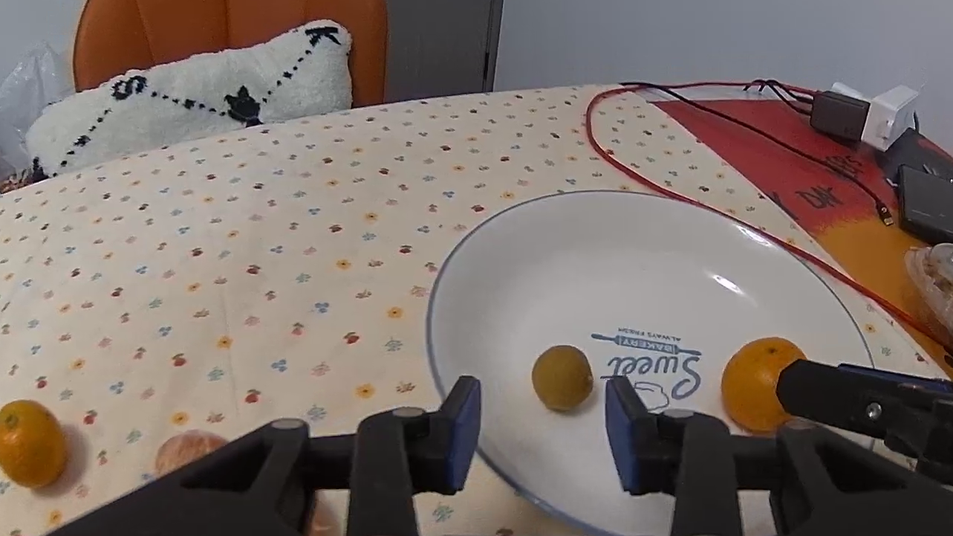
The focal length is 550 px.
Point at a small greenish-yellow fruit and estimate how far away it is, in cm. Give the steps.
Location: (562, 378)
Edges: (542, 353), (583, 402)
Size in the image = sqrt((583 - 542)^2 + (402 - 353)^2) = 64 px
Physical size: about 2.7 cm
Distance = focal length * physical size / size in the image = 550 * 2.7 / 64 = 23.2 cm
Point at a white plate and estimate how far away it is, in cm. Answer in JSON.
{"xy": [627, 245], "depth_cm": 30.5}
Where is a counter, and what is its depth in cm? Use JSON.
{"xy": [218, 237], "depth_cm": 29.3}
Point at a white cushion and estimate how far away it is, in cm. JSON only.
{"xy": [196, 104], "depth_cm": 58.6}
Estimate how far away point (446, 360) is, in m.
0.206
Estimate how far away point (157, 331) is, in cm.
23.0
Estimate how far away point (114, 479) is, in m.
0.165
